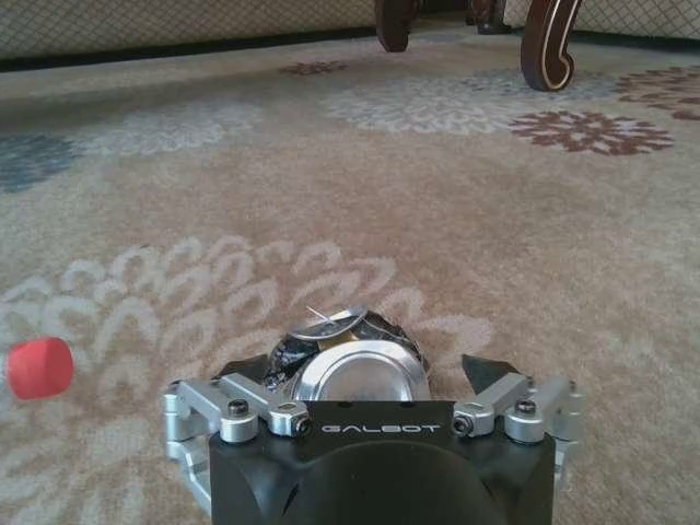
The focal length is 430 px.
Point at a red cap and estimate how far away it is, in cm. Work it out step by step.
Location: (41, 369)
Opposite edges: (32, 340), (42, 398)
Size in the image = √((42 - 32)² + (398 - 340)²) = 59 px
Real size ≈ 3.1 cm
Distance from the camera = focal length · real size / size in the image = 430 · 3.1 / 59 = 22.6 cm
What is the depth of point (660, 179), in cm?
46.5
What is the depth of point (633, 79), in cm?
88.2
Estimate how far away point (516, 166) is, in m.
0.518
